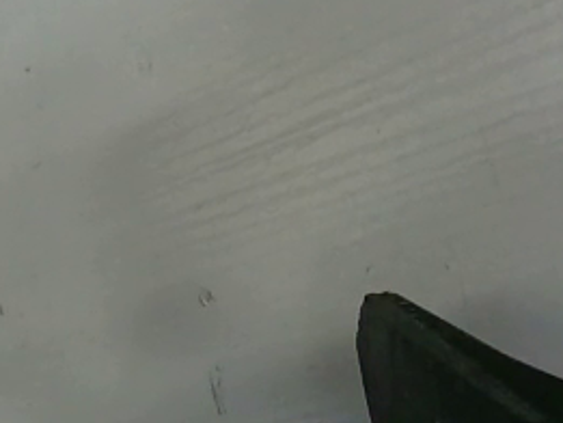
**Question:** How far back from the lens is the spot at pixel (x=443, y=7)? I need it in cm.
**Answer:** 19.0 cm

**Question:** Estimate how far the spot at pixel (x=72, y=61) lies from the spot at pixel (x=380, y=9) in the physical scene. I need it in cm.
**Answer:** 7.9 cm

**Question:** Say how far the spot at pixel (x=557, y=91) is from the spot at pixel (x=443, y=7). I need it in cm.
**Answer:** 3.0 cm

